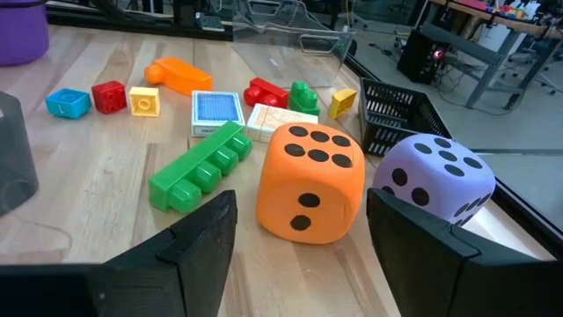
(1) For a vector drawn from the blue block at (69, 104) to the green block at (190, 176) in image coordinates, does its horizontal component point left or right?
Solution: Right.
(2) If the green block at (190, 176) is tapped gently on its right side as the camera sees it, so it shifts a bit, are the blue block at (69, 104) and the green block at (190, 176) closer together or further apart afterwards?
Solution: Closer together.
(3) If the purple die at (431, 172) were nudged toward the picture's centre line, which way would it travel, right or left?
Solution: Left.
